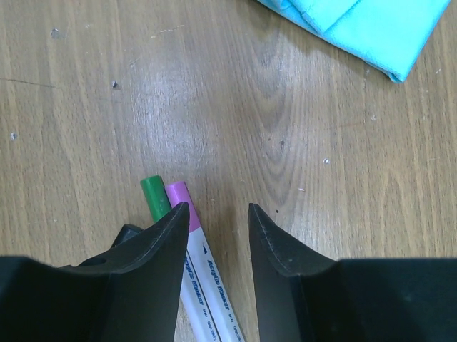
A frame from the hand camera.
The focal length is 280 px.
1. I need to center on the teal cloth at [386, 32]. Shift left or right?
right
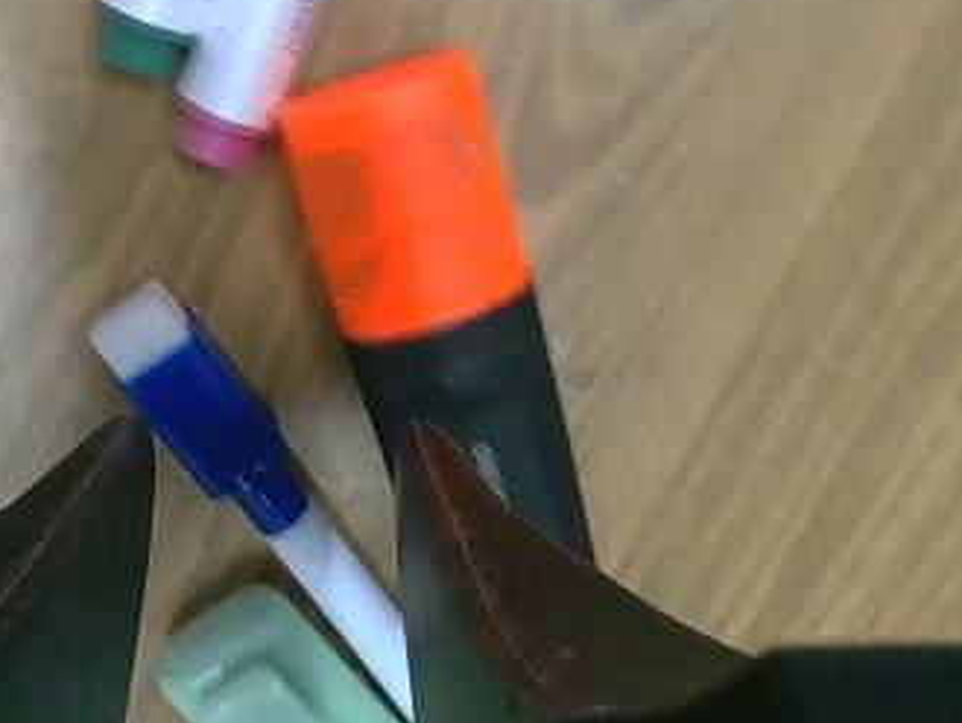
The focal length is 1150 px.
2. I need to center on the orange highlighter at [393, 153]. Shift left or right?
right
